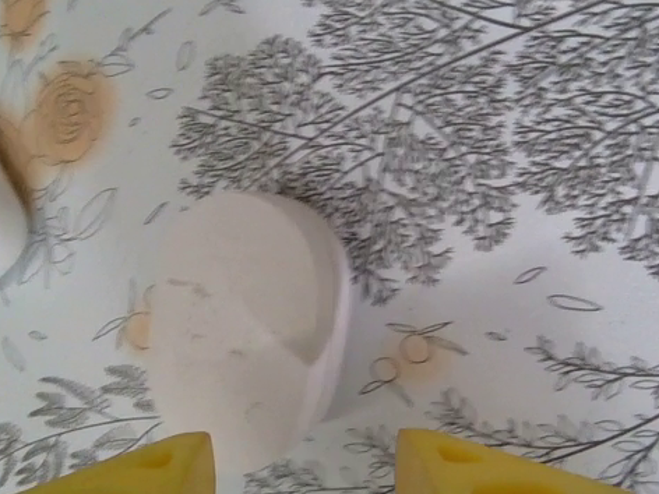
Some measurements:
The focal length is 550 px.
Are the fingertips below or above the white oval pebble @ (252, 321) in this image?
below
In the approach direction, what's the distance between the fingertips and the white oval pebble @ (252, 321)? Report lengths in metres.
0.022 m
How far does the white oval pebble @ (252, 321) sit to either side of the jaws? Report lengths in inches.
0.4 in to the left
